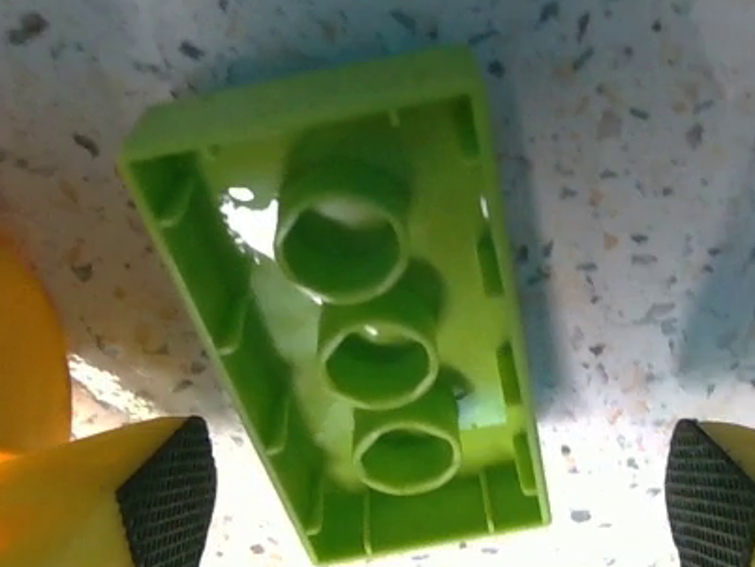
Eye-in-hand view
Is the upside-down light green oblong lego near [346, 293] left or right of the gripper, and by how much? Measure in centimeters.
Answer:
Left 1.0 cm.
